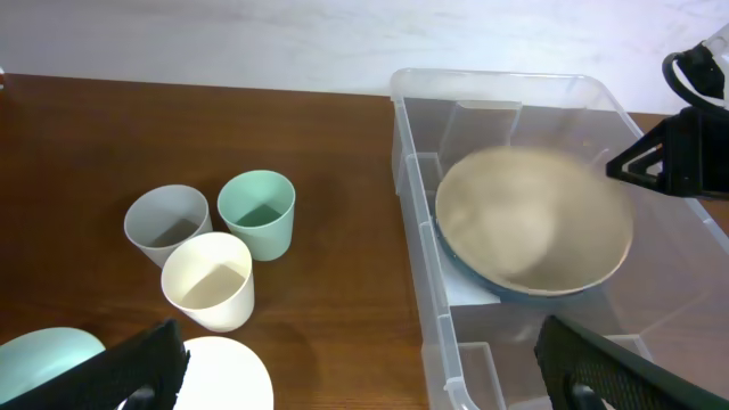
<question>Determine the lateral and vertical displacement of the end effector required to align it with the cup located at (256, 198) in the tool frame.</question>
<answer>122 mm to the left, 105 mm down.</answer>
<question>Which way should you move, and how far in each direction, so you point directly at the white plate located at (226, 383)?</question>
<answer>125 mm to the left, 217 mm down.</answer>
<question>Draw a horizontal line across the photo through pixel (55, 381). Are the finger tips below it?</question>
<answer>No.</answer>
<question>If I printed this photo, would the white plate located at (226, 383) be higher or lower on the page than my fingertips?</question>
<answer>Lower.</answer>
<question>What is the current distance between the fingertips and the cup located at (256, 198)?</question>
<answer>348 mm.</answer>
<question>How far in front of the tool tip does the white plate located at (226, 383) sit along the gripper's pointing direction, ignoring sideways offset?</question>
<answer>155 mm.</answer>
